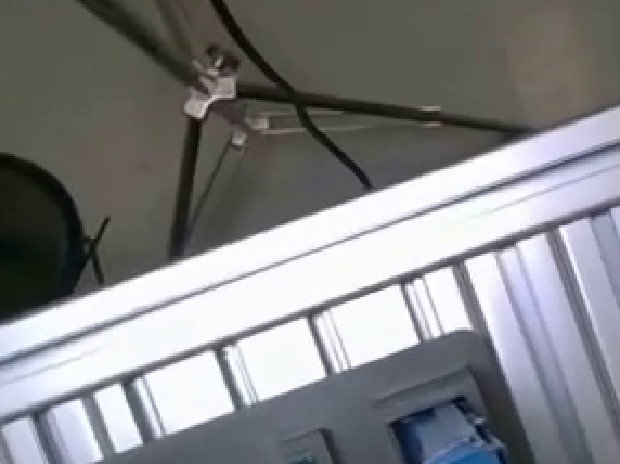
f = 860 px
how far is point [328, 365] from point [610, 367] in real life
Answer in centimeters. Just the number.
11.3

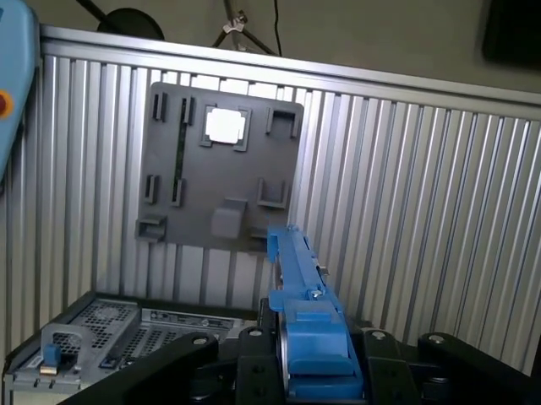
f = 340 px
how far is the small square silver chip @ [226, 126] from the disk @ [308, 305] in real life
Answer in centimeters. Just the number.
35.4

